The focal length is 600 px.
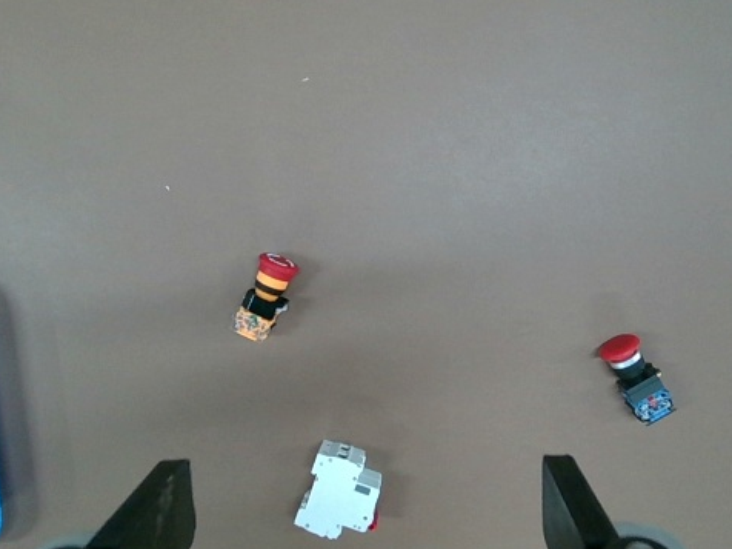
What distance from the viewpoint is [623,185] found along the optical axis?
537 mm

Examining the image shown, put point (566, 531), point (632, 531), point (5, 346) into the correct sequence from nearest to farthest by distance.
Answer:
point (566, 531), point (632, 531), point (5, 346)

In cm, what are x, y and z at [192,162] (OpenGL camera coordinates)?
(-16.3, 10.7, -57.3)

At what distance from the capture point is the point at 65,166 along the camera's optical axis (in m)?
0.585

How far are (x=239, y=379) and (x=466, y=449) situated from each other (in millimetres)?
231

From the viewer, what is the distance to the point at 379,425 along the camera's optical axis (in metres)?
0.584

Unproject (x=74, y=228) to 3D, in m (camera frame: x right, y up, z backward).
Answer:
(-0.280, 0.045, -0.591)

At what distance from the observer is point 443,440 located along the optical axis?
0.579 metres

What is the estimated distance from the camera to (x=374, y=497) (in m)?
0.555

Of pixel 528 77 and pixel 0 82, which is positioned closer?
pixel 528 77

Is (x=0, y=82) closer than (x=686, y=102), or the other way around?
(x=686, y=102)

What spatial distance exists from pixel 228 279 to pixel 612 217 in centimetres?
36.9

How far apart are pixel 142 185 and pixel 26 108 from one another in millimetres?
133

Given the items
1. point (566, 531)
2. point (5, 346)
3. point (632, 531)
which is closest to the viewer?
point (566, 531)

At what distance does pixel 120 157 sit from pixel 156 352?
0.627 ft

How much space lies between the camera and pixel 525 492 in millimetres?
578

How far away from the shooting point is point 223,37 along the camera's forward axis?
0.558 meters

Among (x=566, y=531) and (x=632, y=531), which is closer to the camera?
(x=566, y=531)

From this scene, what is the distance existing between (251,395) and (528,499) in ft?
0.945

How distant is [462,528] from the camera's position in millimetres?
588

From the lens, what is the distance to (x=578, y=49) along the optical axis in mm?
528

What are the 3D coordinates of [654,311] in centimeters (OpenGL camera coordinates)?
(27.3, -3.5, -54.7)

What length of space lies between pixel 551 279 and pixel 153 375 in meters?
0.397
